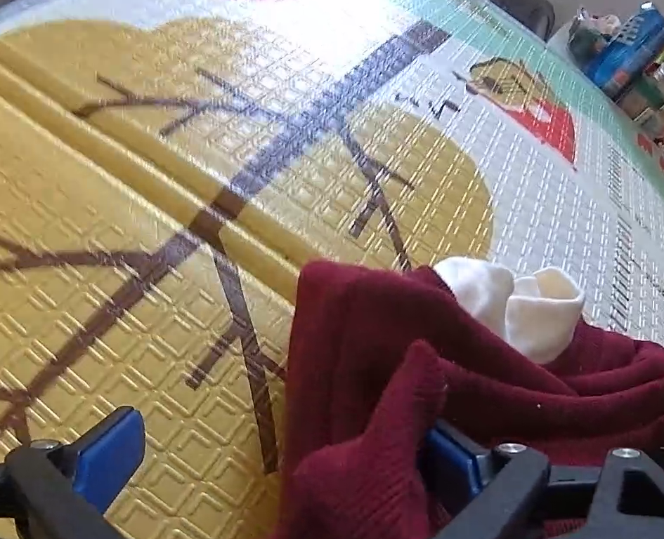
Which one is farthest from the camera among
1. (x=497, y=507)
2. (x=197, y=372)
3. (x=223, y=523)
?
(x=197, y=372)

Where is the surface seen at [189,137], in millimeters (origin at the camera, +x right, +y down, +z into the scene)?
(-75, -71, 269)

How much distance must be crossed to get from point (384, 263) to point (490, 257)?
8.1cm

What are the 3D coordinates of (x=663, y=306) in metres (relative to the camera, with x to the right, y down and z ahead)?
(0.292, 0.029, 0.393)

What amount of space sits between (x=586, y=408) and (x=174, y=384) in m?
0.158

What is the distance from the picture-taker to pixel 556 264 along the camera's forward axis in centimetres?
34.3

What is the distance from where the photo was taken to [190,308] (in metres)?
0.214

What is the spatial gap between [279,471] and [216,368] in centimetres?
4.8

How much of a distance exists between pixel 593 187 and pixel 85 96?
0.430m

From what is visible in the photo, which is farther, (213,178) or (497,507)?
(213,178)

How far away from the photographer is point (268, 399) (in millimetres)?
205

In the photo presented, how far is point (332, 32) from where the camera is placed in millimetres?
399

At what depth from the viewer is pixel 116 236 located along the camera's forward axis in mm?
219

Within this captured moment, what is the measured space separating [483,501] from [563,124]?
0.522 meters

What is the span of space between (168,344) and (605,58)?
2.363ft

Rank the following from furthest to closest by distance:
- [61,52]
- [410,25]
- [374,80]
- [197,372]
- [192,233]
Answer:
[410,25] → [374,80] → [61,52] → [192,233] → [197,372]

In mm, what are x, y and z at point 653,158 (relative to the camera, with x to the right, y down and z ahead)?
(447, -156, 618)

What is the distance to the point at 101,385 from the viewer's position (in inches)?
7.05

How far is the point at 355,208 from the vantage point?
0.286 meters

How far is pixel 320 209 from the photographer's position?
27.6 cm

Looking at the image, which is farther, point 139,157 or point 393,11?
point 393,11

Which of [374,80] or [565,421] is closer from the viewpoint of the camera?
[565,421]

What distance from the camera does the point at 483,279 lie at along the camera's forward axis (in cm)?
24.1
